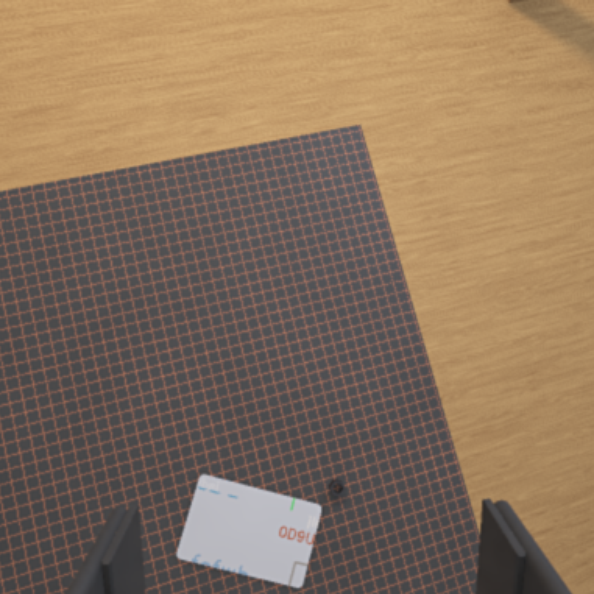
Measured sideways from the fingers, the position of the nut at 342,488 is 3.1 cm to the right.
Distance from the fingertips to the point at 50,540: 28.6 cm.
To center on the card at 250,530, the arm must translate left.
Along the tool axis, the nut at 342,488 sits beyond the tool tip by 22.2 cm.
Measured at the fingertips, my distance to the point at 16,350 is 29.7 cm.
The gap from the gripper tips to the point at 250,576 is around 26.6 cm.
